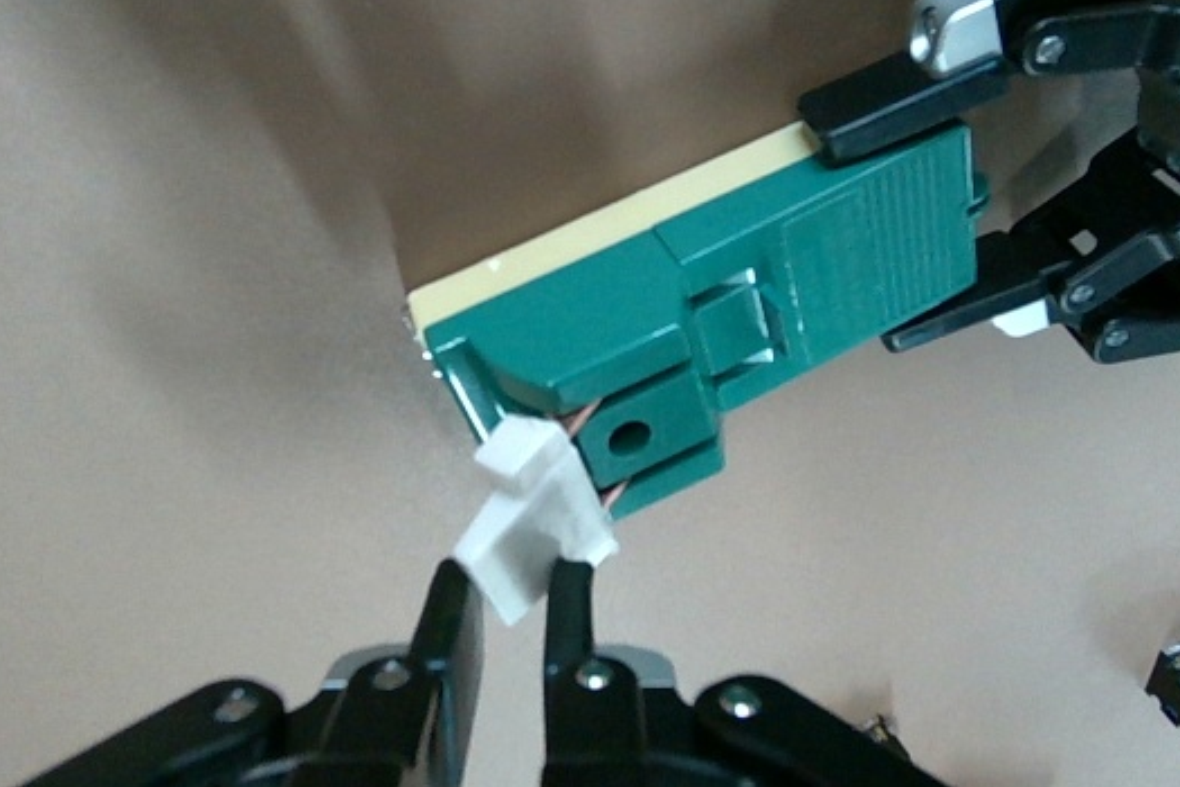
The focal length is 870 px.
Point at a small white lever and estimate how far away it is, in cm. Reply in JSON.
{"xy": [527, 525], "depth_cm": 14.6}
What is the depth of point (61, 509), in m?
0.193
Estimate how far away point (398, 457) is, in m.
0.212
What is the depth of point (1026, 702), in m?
0.381
